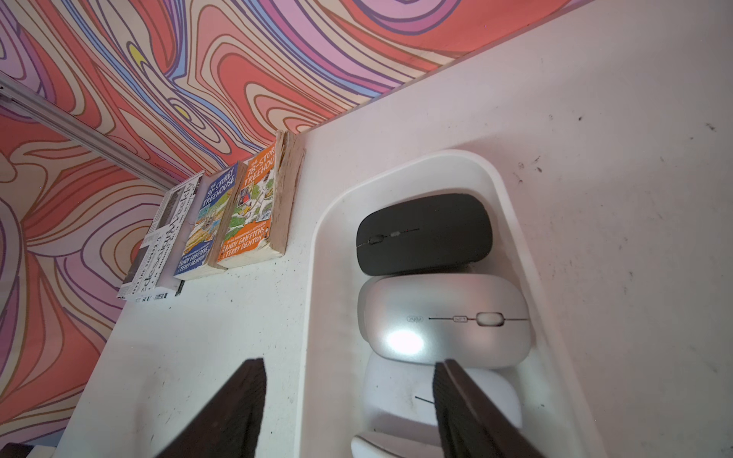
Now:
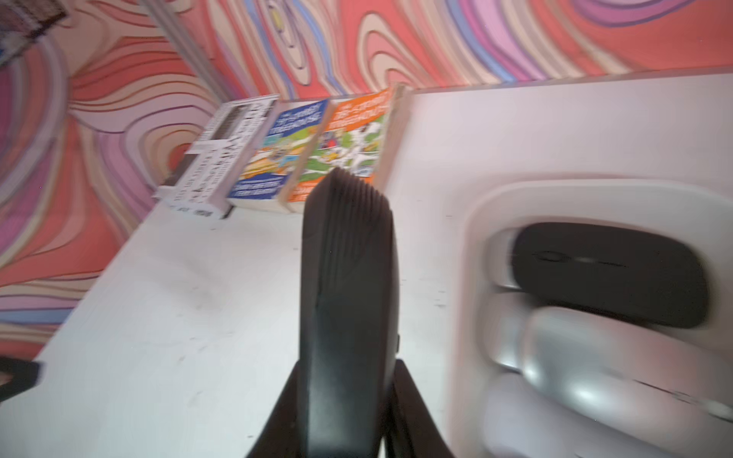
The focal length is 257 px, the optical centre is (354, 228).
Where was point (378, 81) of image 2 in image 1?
[281, 130]
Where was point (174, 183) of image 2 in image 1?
[132, 278]
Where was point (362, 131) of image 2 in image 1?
[265, 179]
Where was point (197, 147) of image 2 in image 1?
[147, 239]
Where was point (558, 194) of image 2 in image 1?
[379, 187]
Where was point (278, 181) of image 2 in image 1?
[207, 247]
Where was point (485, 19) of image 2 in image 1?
[331, 59]
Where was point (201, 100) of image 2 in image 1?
[149, 196]
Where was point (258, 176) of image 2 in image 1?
[195, 247]
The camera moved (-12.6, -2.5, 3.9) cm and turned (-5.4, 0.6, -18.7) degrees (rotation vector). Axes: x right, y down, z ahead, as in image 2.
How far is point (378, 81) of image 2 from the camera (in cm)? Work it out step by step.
Same point in image 1: (281, 130)
Lens distortion: small, but non-square pixels can throw off triangulation
Estimated depth ~ 47.6 cm
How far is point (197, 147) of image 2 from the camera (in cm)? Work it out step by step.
Same point in image 1: (147, 239)
Lens distortion: small
Without the rotation = (147, 239) rotated by (5.4, -0.6, 18.7) degrees = (151, 146)
Shift in x = 151 - 197 = -46 px
Pixels from centre = 151 - 354 = -203 px
Depth = (focal length * move right - pixels from centre * move ahead) / shift = (257 * (-12.6) - (-203) * 3.9) / (-46) = (-3238.2 - (-791.7)) / (-46) = -2446.5 / (-46) = 53.2 cm
